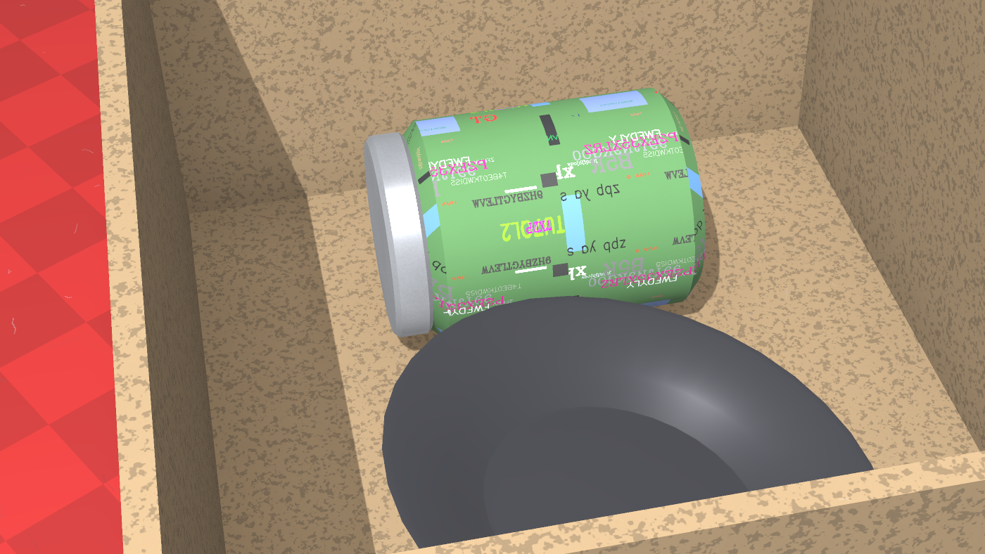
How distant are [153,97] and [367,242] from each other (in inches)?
6.48

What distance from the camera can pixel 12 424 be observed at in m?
0.673

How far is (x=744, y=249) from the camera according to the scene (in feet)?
2.415

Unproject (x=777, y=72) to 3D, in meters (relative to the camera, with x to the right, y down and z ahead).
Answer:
(0.130, -0.093, 0.777)

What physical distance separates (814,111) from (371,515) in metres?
0.290

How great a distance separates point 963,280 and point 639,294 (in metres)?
0.123

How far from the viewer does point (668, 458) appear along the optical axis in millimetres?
618

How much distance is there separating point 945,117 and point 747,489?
0.513ft

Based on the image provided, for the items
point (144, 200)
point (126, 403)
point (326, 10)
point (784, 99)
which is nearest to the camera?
point (126, 403)

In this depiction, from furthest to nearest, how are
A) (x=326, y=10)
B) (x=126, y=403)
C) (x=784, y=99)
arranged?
(x=784, y=99), (x=326, y=10), (x=126, y=403)

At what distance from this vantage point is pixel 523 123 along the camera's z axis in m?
0.661

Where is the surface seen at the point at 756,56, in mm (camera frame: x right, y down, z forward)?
(119, -99, 768)

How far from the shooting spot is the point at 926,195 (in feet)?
2.166

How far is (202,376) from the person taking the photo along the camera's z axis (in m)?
0.647

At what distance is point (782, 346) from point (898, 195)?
7.7 centimetres

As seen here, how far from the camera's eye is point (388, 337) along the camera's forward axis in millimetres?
701

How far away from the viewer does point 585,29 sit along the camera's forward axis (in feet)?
2.427

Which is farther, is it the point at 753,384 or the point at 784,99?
the point at 784,99

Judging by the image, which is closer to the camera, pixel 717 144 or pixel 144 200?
pixel 144 200

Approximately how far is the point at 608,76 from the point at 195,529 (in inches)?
14.14

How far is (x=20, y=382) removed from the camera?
27.19 inches

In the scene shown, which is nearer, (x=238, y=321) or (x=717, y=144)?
(x=238, y=321)

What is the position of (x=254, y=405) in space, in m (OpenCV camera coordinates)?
(-0.094, 0.051, 0.674)
